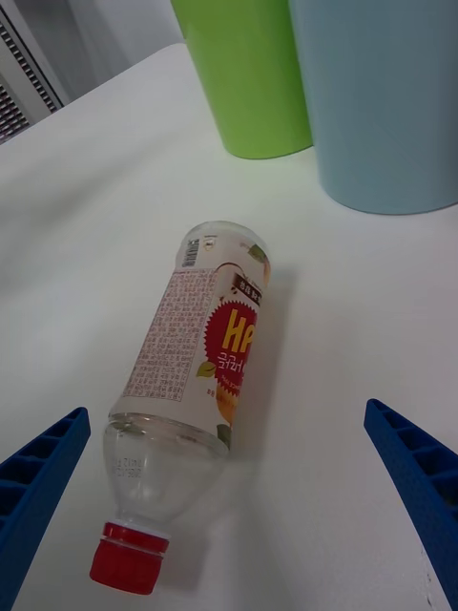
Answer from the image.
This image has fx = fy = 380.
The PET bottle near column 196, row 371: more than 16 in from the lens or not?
No
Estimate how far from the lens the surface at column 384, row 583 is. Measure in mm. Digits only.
167
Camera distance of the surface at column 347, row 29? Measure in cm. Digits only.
21.4
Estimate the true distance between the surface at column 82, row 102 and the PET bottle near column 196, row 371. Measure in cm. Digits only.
78.1
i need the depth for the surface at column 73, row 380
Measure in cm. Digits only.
30.3
